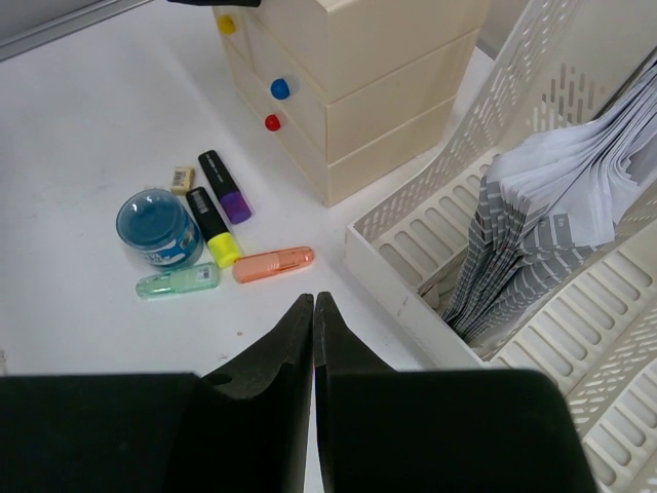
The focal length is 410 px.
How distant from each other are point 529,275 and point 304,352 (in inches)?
6.57

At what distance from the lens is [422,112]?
0.418 meters

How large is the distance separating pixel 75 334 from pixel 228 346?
0.157 m

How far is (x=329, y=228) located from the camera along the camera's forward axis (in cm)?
45.8

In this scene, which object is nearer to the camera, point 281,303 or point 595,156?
point 595,156

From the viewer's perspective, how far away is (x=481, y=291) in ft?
0.832

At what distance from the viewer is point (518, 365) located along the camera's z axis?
0.394 metres

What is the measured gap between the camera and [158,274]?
0.424 m

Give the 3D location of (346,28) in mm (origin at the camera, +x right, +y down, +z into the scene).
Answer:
(11, -147, 267)

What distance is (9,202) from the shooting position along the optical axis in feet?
1.546

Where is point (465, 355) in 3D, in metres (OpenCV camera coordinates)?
(0.108, 0.085, 0.323)

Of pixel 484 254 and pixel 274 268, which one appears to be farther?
pixel 274 268

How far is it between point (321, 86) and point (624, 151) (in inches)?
8.23

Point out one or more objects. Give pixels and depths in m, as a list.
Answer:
- blue knob [279, 88]: 0.378 m
- eraser [182, 180]: 0.470 m
- desk [92, 113]: 0.529 m
- slotted rack [411, 293]: 0.337 m
- yellow-tipped highlighter [211, 228]: 0.441 m
- tub [157, 228]: 0.380 m

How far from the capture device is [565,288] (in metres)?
0.422

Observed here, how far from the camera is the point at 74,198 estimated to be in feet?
1.552

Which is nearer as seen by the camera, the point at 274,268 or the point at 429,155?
the point at 274,268

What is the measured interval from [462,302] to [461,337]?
0.049 meters
